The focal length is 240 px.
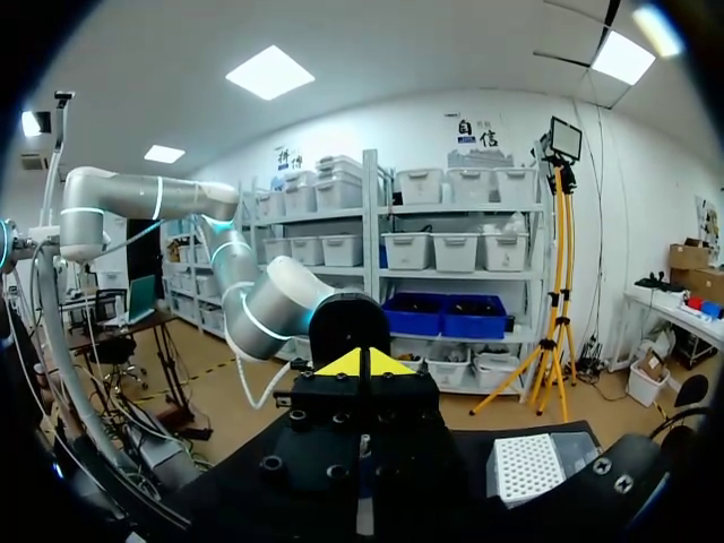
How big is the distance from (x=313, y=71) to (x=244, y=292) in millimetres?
2084

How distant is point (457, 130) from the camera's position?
1.791m

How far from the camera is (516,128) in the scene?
5.161 feet

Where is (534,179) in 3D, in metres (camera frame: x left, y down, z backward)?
(-1.049, -0.535, -1.157)

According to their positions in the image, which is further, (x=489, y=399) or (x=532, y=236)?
(x=532, y=236)

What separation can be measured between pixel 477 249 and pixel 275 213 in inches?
64.58

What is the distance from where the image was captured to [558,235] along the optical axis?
1010 mm

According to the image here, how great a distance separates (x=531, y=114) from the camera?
1487mm

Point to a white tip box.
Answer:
(533, 466)

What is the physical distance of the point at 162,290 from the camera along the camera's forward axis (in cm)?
318.0

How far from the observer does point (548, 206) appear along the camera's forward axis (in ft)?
3.628

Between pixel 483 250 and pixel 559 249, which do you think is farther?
pixel 483 250

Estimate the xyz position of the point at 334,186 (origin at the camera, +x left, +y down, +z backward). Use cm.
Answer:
(24.1, -57.8, -168.0)

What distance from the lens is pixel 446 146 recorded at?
1848 mm

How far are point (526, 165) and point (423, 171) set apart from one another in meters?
1.063

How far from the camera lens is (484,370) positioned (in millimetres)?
1367

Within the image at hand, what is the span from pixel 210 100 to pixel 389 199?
6.954 ft

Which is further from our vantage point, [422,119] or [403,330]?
[422,119]
